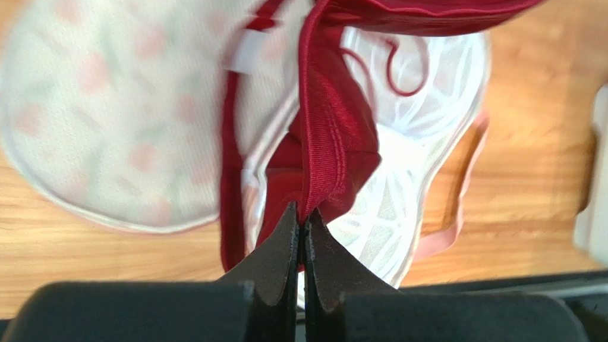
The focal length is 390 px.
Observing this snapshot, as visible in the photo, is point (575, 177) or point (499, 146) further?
point (575, 177)

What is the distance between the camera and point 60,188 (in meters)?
0.276

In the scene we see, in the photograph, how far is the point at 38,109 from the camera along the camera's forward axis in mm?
262

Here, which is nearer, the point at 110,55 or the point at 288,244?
the point at 288,244

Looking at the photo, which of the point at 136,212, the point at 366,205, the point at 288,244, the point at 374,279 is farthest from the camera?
the point at 366,205

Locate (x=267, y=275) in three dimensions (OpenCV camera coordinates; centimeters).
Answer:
(-0.8, 2.2, 8.1)

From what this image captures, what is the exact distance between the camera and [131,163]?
29.1 cm

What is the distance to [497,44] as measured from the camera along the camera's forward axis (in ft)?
1.328

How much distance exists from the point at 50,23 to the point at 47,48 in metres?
0.017

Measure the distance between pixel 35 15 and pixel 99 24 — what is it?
0.038 meters

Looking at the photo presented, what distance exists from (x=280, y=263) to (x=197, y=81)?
241mm

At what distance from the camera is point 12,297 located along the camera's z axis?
0.277 m

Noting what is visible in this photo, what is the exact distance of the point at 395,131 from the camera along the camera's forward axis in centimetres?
35.3

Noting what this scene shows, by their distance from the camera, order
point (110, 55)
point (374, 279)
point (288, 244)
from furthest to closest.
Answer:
point (110, 55) > point (288, 244) > point (374, 279)

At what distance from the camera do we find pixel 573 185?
0.484 meters

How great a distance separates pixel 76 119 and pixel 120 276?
0.123 m

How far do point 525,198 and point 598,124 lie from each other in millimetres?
134

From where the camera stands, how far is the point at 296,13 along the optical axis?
1.045 feet

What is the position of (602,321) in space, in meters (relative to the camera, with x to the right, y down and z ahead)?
(0.361, 0.181, 0.463)

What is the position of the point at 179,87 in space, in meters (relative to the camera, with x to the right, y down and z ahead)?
(-0.095, -0.064, 0.294)

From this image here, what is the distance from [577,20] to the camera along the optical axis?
44.4 centimetres

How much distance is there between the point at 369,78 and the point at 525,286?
0.341 metres

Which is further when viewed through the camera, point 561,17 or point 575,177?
point 575,177
